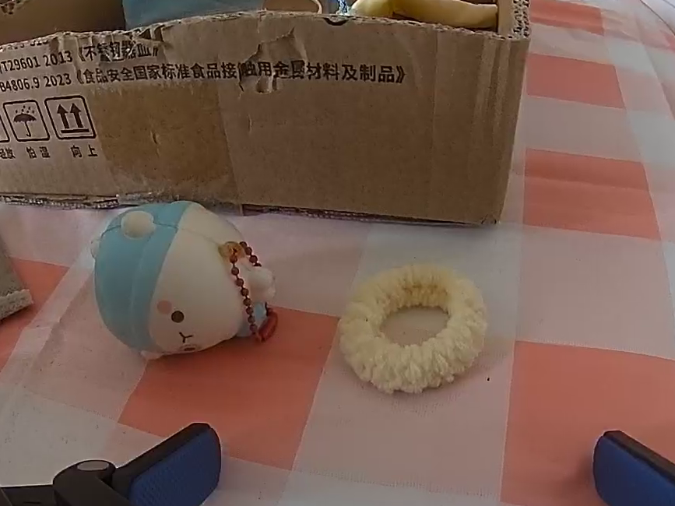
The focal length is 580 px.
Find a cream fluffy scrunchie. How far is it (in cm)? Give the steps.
Location: (387, 363)
Endpoints: (340, 328), (486, 328)
Size in the image = 486 - 340 = 146 px
True size ≈ 4.3 cm
Distance = focal length * true size / size in the image = 580 * 4.3 / 146 = 17.1 cm
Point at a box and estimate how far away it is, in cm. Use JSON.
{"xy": [292, 107], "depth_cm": 17.9}
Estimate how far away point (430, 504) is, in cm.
14.1
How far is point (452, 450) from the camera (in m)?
0.153
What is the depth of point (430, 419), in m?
0.161
